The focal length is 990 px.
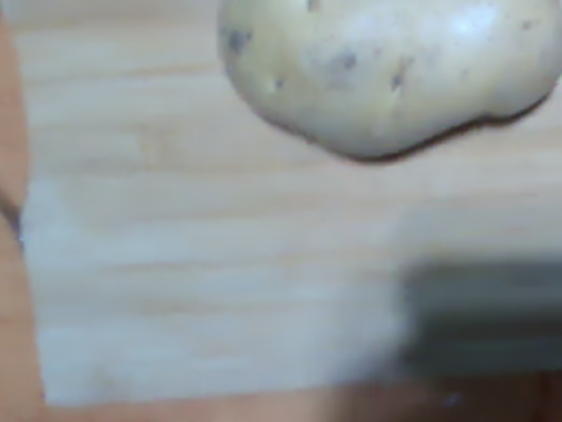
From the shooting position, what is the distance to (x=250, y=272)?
16.10 inches

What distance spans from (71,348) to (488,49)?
0.213 m

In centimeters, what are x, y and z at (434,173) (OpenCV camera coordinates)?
(6.1, -1.5, 39.3)

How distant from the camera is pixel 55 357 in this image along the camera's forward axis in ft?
1.399

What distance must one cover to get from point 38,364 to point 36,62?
0.125 m

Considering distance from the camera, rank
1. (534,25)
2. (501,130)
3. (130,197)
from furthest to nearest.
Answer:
1. (130,197)
2. (501,130)
3. (534,25)

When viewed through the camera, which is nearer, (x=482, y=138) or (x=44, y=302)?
(x=482, y=138)

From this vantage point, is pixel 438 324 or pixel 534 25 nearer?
pixel 534 25

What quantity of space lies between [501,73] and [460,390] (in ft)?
0.473

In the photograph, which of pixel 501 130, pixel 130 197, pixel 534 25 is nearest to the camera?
pixel 534 25

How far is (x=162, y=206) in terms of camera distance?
41.0 cm

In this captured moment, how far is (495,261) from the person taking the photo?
39.4 cm

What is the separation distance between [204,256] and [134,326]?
0.042 meters

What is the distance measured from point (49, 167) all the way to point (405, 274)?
0.147 m

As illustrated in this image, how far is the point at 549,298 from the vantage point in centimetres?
39.2

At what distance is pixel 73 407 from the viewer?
43.5 centimetres

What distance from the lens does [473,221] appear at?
39.3 centimetres

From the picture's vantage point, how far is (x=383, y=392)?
0.411m

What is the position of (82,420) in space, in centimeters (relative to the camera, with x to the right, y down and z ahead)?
(-8.3, 8.9, 43.5)

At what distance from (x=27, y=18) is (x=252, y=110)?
0.091m

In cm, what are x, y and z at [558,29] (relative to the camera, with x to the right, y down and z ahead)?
(9.4, -6.2, 33.2)

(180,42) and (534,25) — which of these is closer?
(534,25)

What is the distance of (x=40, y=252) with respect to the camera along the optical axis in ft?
1.378
